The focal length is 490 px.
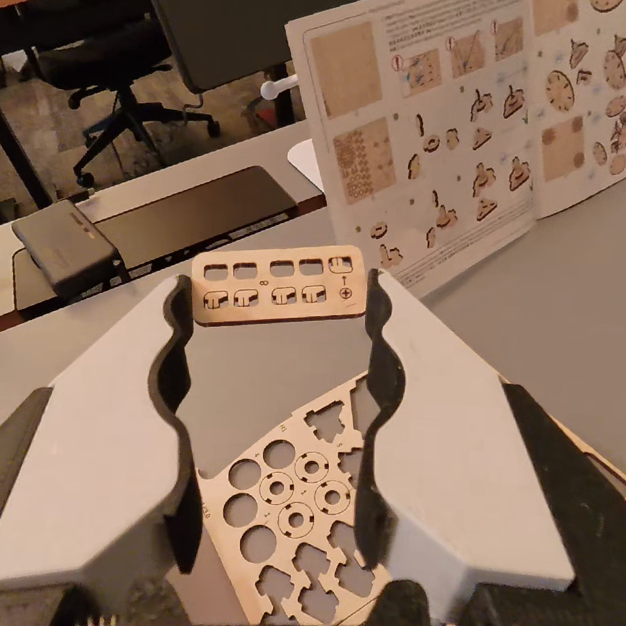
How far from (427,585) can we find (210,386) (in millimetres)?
249

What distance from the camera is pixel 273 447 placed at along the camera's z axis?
266 millimetres

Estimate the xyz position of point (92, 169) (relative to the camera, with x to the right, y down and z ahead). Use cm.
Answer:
(-99.8, -63.6, 215.6)

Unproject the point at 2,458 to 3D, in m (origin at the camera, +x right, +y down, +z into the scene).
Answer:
(-0.050, 0.024, 0.074)

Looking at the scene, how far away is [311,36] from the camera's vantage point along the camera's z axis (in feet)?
0.791

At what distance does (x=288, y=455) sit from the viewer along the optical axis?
0.261 metres

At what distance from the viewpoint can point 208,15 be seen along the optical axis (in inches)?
10.37

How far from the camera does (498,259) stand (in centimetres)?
35.8

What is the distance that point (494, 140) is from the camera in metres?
0.333

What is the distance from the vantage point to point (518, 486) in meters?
0.075

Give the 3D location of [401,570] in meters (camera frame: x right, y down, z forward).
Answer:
(0.013, 0.039, 0.071)

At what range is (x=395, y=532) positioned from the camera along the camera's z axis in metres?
0.070

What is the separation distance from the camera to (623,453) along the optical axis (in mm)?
244
